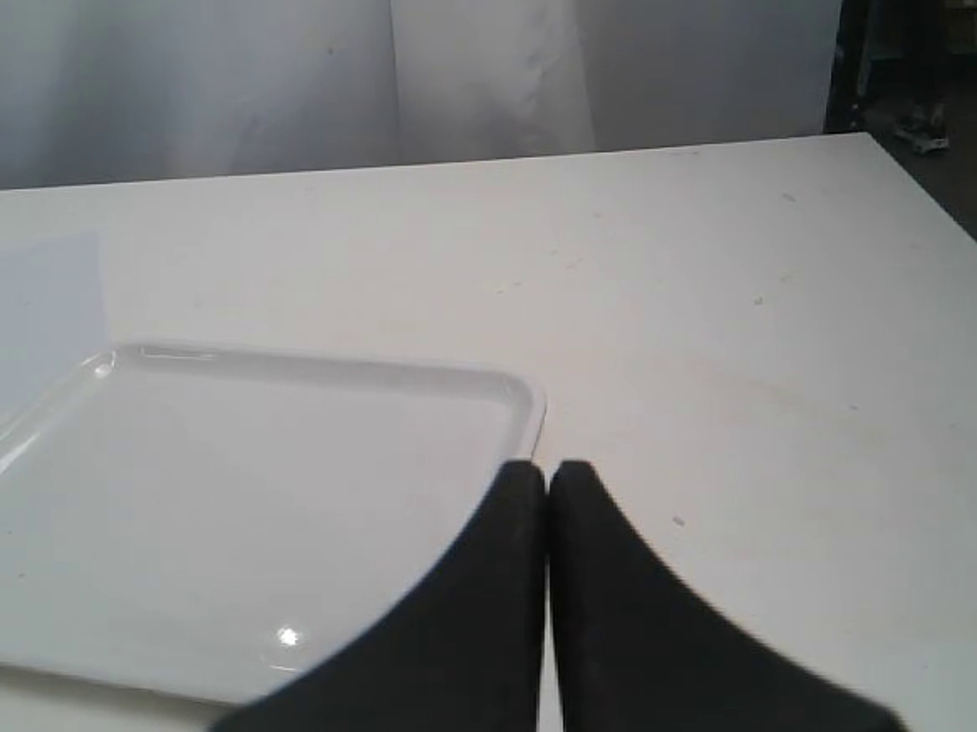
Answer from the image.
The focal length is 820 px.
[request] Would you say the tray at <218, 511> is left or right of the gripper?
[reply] left
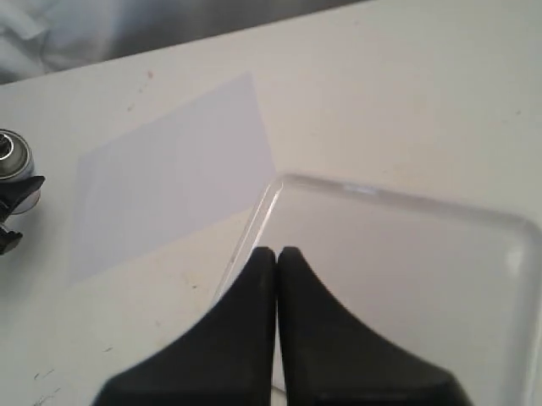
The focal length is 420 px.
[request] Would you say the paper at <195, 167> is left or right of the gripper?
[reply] left
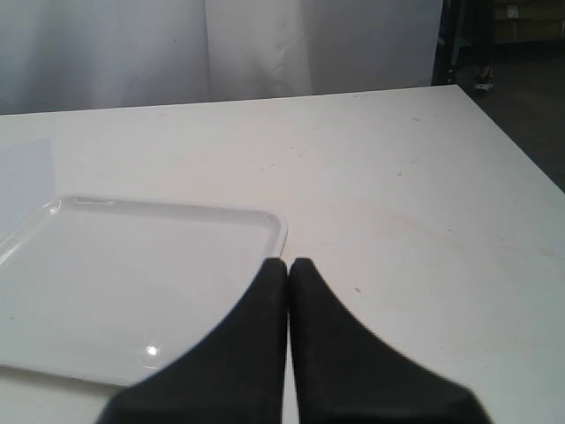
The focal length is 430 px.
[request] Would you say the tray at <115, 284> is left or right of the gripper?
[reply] left
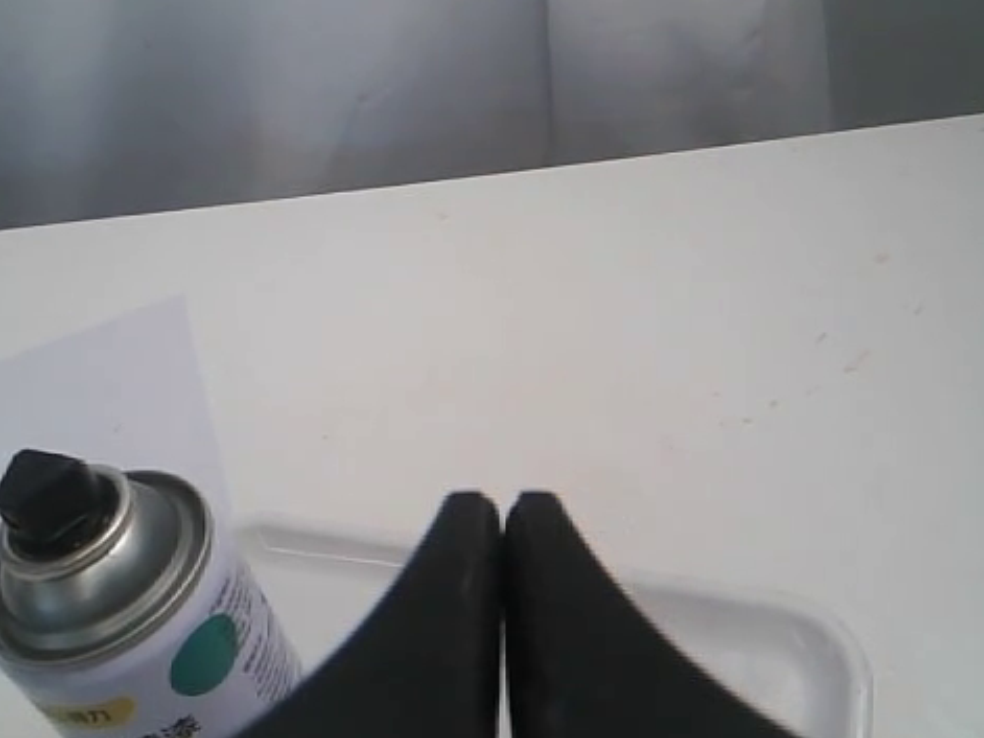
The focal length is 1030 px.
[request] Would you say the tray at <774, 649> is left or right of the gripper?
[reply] right
